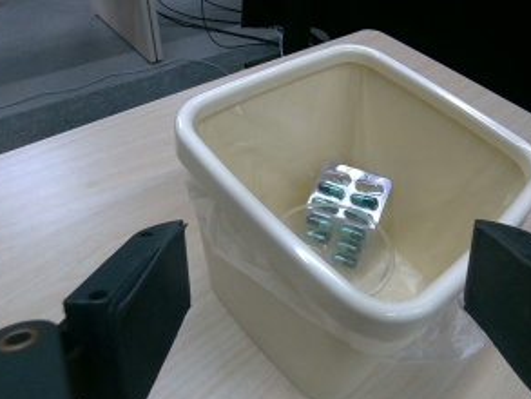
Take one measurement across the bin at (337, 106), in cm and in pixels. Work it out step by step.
Actual size: about 19.1 cm
Opposite edges: (320, 51), (424, 360)
Size in the image = sqrt((424 - 320)^2 + (360 - 51)^2) = 326 px
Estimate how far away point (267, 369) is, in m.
0.271
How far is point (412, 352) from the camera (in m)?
0.187
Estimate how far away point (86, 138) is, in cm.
39.6
